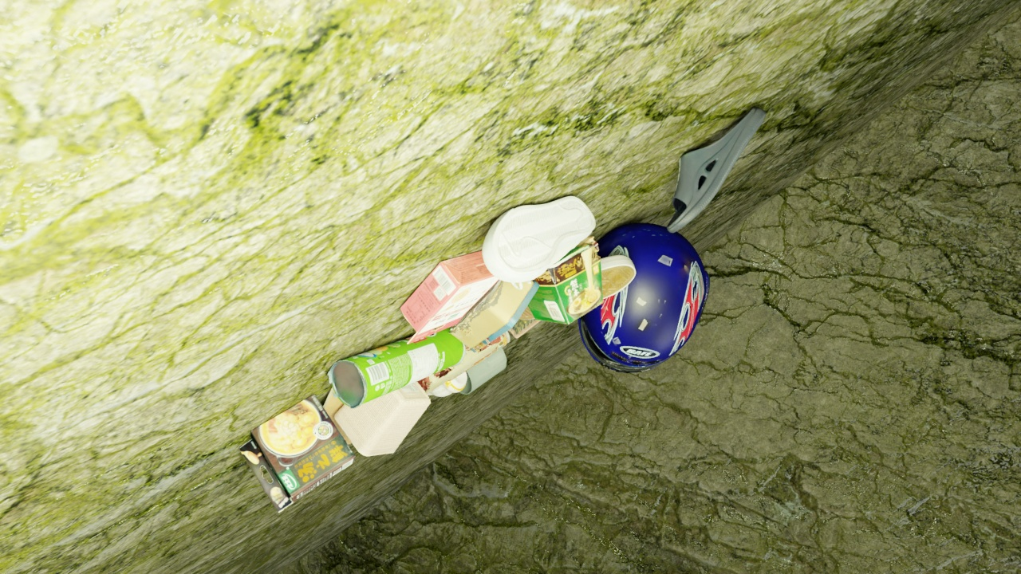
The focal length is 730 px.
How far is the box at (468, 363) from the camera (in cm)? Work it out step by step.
Edges: (423, 388), (507, 334)
Actual size parallel to the image plane ≈ 17.8 cm
Size in the image = √((507 − 423)² + (388 − 334)²) = 100 px
Distance = focal length × actual size ÷ size in the image = 730 × 17.8 ÷ 100 = 129.9 cm
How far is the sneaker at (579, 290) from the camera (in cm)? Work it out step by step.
Edges: (527, 318), (623, 255)
Actual size parallel to the image plane ≈ 20.4 cm
Size in the image = √((623 − 527)² + (318 − 255)²) = 115 px
Distance = focal length × actual size ÷ size in the image = 730 × 20.4 ÷ 115 = 129.5 cm
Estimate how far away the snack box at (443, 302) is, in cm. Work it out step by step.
Edges: (484, 263), (409, 341)
Actual size parallel to the image plane ≈ 14.6 cm
Size in the image = √((484 − 409)² + (341 − 263)²) = 108 px
Distance = focal length × actual size ÷ size in the image = 730 × 14.6 ÷ 108 = 98.7 cm
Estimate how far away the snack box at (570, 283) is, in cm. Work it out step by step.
Edges: (528, 309), (600, 259)
Actual size parallel to the image plane ≈ 13.1 cm
Size in the image = √((600 − 528)² + (309 − 259)²) = 88 px
Distance = focal length × actual size ÷ size in the image = 730 × 13.1 ÷ 88 = 108.7 cm
